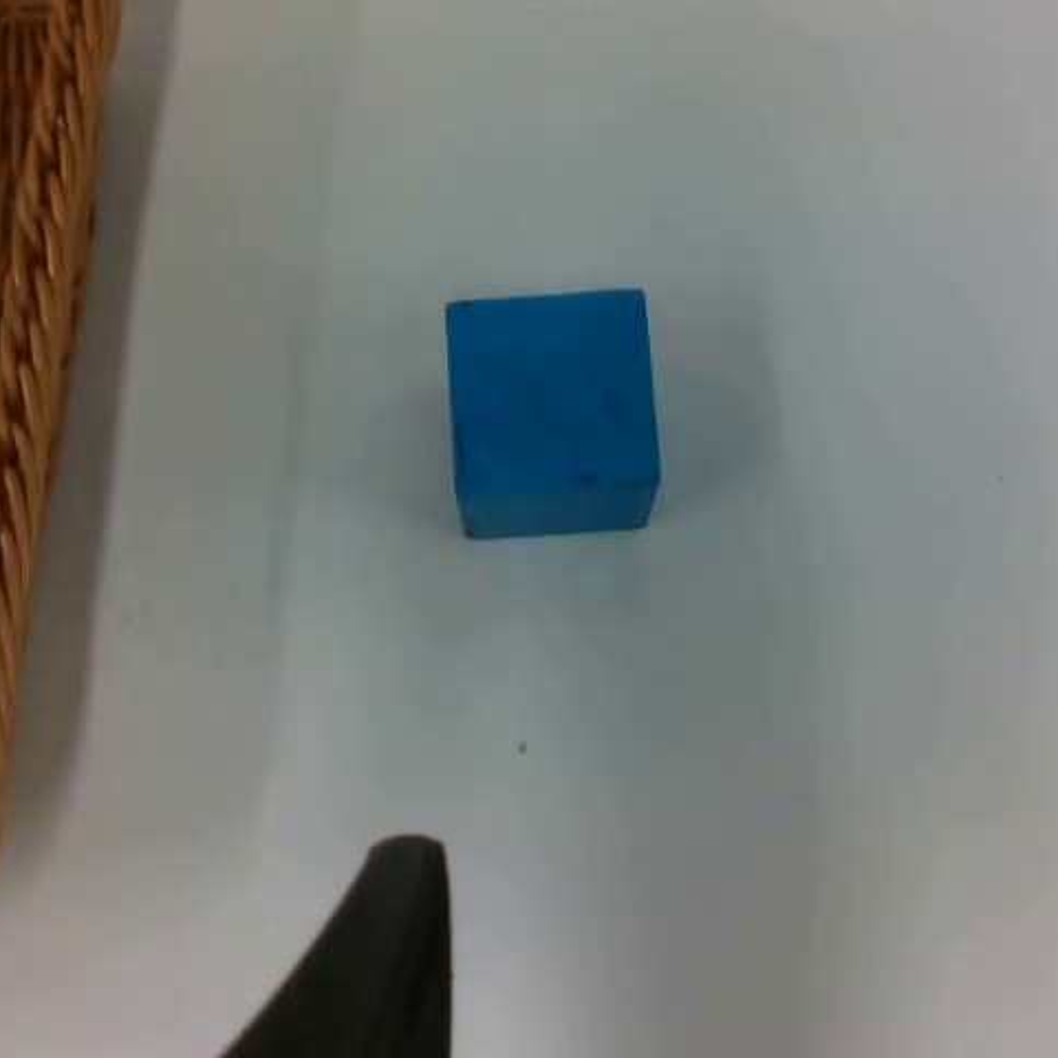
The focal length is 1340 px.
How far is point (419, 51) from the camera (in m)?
0.401
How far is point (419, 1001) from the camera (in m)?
0.084
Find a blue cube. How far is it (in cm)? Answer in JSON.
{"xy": [554, 411], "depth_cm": 31.9}
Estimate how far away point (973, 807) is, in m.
0.346
